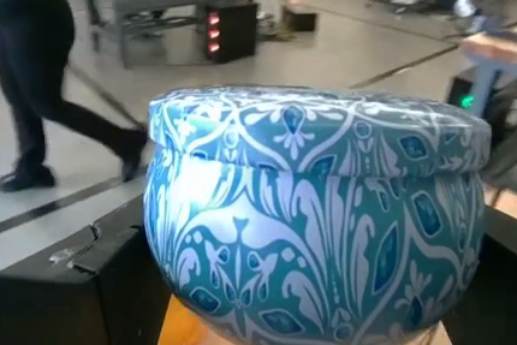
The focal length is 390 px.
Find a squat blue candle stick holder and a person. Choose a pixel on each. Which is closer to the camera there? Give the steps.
Squat blue candle stick holder: at (316, 213), depth ≈ 5.9 cm
Person: at (17, 46), depth ≈ 133.6 cm
Comparison: 5.9 < 133.6
Closer: squat blue candle stick holder
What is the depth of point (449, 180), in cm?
6.5
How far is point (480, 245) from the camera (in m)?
0.068
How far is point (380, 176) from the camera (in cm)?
6.0
